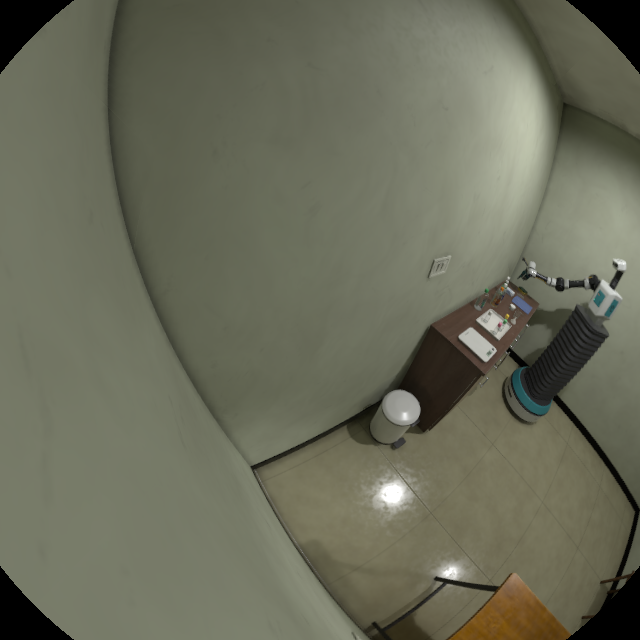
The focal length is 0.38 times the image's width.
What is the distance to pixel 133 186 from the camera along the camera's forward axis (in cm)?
27.3

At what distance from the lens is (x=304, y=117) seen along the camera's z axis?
0.346 m

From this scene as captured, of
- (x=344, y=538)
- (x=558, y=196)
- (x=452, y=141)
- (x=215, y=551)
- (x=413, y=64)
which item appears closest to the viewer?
(x=215, y=551)

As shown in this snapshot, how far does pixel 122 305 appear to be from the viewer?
9.46 inches

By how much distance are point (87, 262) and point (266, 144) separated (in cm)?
35.3

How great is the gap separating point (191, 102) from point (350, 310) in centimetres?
71.1

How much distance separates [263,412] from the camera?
36.21 inches

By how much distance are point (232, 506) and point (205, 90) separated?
29.64 inches

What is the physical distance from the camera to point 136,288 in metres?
0.324

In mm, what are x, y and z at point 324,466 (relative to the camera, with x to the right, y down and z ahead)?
(29, 951, 1383)

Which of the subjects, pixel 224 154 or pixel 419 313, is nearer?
pixel 224 154

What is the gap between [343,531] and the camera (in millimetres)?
1057

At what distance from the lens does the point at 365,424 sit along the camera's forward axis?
5.342 ft

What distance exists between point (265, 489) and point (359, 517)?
0.607 metres

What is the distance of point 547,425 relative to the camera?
1494mm

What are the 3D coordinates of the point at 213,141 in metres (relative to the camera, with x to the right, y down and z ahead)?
(-0.178, -0.298, 0.303)

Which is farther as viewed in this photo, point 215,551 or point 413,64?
point 413,64

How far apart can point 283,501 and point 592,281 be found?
2.694m

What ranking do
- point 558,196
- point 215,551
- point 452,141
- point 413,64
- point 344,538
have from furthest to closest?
point 558,196 → point 344,538 → point 452,141 → point 413,64 → point 215,551

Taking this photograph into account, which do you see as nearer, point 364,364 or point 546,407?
point 364,364

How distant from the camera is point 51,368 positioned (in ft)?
0.253

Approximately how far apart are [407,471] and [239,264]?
1626 mm

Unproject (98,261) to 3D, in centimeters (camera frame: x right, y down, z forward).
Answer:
(-24.1, -6.4, 18.1)
